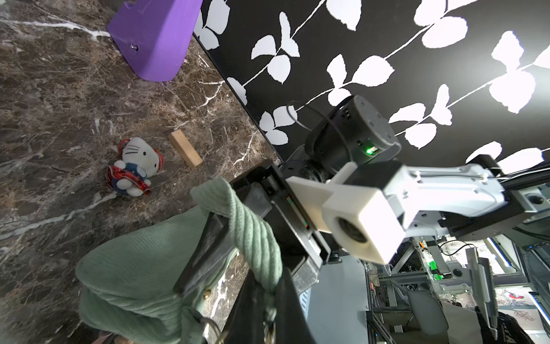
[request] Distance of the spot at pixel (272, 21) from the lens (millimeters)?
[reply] Approximately 574 mm.
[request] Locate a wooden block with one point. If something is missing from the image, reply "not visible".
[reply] (184, 149)
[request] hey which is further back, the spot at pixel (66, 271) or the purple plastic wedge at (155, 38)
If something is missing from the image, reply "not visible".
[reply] That's the purple plastic wedge at (155, 38).
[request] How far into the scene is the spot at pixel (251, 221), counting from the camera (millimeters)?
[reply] Roughly 84 mm.
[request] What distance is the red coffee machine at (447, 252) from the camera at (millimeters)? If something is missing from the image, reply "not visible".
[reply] not visible
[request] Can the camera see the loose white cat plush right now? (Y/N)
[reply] Y.
